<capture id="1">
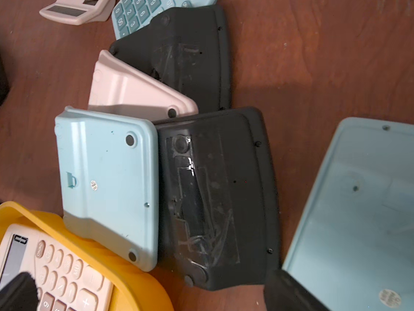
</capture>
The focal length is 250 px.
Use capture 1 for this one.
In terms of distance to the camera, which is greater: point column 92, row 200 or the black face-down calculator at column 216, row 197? point column 92, row 200
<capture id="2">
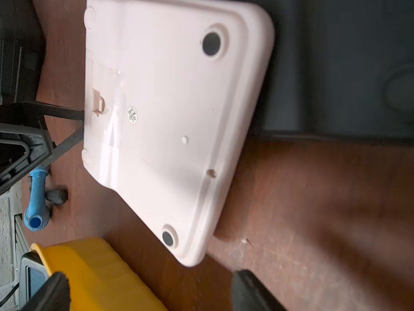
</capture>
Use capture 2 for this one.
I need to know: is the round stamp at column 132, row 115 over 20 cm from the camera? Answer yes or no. no
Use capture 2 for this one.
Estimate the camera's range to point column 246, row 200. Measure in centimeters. 13.3
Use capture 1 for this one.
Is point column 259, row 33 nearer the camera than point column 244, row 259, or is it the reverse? point column 244, row 259
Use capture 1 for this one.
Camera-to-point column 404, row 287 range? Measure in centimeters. 16.1
